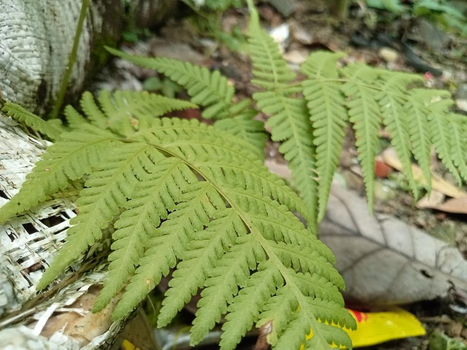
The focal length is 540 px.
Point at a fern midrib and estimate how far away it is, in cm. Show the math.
Position in the image: (251, 229)
Endpoints: (147, 142), (327, 344)
Size in the image = sqrt((327 - 147)^2 + (344 - 142)^2) = 271 px
Actual size ≈ 12.0 cm
Distance = focal length * actual size / size in the image = 540 * 12.0 / 271 = 23.9 cm
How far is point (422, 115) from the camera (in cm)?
31.4
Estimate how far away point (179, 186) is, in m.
0.257
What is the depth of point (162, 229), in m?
0.238
